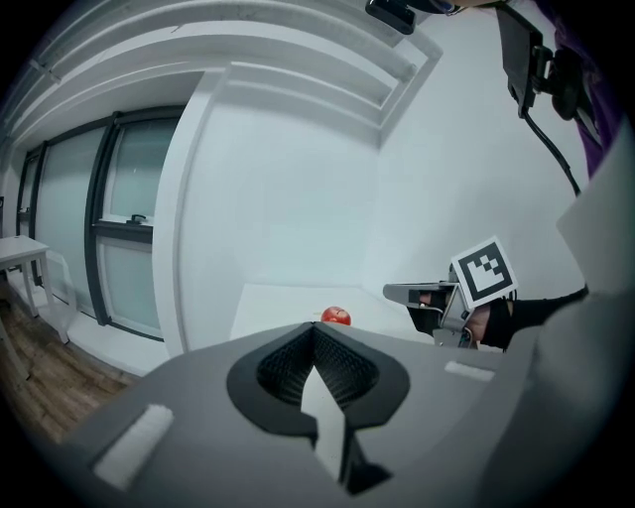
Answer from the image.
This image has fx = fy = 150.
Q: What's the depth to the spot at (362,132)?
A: I'd say 70.9 centimetres.
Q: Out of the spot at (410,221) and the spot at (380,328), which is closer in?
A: It's the spot at (380,328).
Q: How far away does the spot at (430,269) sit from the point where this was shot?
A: Its depth is about 48.5 centimetres.
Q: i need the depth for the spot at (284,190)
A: 63.8 centimetres.
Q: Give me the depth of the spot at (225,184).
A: Depth: 55.4 centimetres.
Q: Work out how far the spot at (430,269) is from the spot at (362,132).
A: Roughly 80.8 centimetres.
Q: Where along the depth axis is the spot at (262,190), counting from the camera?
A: Roughly 60.8 centimetres from the viewpoint.
